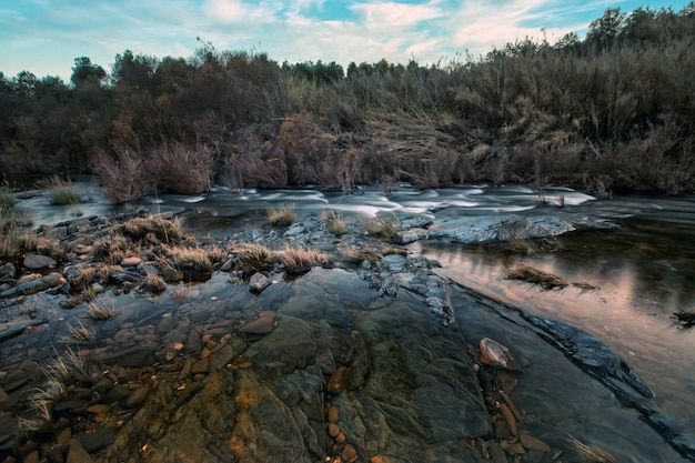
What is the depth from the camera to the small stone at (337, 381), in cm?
252.0
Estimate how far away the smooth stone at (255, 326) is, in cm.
313.7
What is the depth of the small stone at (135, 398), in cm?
231.6
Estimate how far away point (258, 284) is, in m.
3.941
